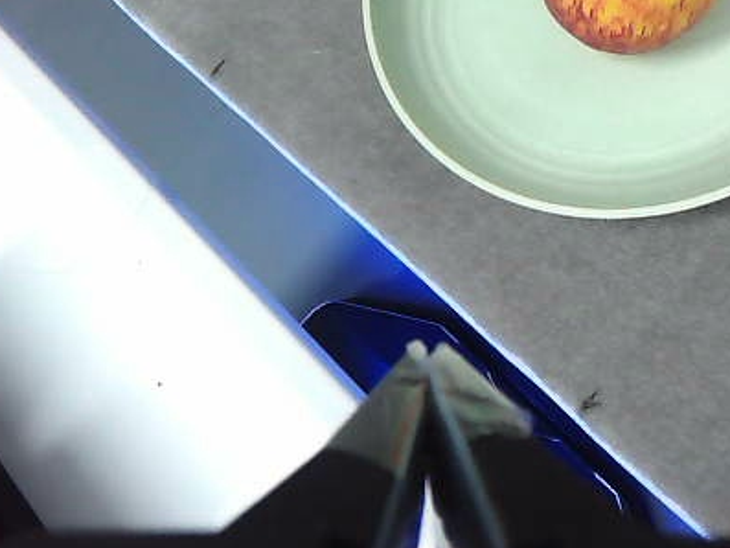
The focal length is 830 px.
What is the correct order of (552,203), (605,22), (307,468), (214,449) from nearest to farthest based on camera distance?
(307,468)
(605,22)
(552,203)
(214,449)

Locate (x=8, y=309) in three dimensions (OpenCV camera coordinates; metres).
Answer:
(-0.164, 0.016, 0.401)

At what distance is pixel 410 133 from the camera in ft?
1.039

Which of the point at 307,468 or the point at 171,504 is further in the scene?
the point at 171,504

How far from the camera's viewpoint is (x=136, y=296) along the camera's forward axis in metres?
0.379

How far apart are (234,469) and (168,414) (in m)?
0.039

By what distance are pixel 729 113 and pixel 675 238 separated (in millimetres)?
50

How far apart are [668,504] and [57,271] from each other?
0.919 feet

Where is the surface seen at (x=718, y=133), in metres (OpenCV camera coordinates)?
(0.129, -0.051, 0.292)

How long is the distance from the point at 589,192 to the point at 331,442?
0.227 metres

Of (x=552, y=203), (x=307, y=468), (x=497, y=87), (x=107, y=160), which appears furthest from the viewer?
(x=107, y=160)

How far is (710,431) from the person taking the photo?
280 millimetres

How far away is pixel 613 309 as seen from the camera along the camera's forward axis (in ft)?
0.978

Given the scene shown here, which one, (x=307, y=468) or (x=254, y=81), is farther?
(x=254, y=81)

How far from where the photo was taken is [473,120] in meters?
0.324

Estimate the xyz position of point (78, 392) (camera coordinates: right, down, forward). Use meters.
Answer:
(-0.125, 0.051, 0.382)

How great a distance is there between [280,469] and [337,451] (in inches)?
10.04

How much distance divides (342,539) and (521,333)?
24.3 centimetres

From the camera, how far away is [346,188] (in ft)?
1.130

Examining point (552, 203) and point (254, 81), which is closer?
point (552, 203)

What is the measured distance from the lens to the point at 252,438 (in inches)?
13.79

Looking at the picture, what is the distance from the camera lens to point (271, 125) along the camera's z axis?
1.186 feet

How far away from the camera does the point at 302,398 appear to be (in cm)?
34.5
